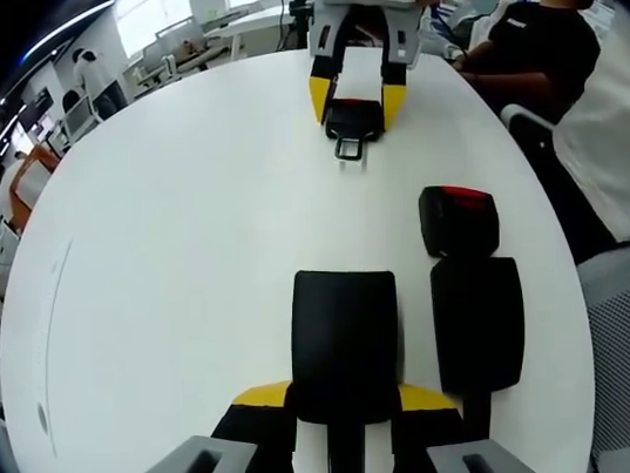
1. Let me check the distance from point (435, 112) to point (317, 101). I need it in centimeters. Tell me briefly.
Point (317, 101) lies at a distance from point (435, 112) of about 13.7 centimeters.
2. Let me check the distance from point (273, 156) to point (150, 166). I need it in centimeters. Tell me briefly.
Point (150, 166) lies at a distance from point (273, 156) of about 16.0 centimeters.
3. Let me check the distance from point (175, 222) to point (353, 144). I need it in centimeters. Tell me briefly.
Point (353, 144) lies at a distance from point (175, 222) of about 16.5 centimeters.
